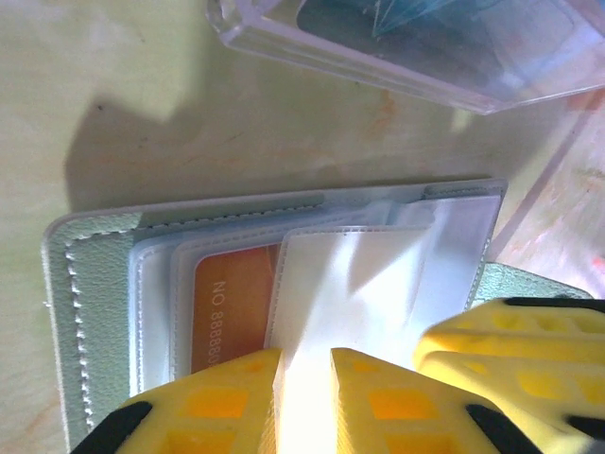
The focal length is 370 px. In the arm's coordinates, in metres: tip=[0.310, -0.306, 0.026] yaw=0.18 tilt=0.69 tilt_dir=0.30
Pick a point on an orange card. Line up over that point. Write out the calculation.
Orange card: at (232, 312)
Where the gripper would land: (301, 338)
Offset right in the picture ≈ -0.019 m
Offset up in the picture ≈ 0.018 m
Picture right, in the arm's axes = (cos(yaw), sin(yaw)) = (cos(0.18), sin(0.18)) = (0.984, 0.179)
Picture up, in the arm's axes = (-sin(yaw), cos(yaw)) = (-0.179, 0.984)
Move = offset right × picture right + offset up × picture up = -0.019 × (0.984, 0.179) + 0.018 × (-0.179, 0.984) = (-0.022, 0.014) m
Target = tip + move = (0.310, -0.306) + (-0.022, 0.014) = (0.288, -0.292) m
Length of the move = √((-0.022)² + 0.014²) = 0.026 m
Lined up before the move (within 0.02 m)? 0.026 ≥ 0.02, so no
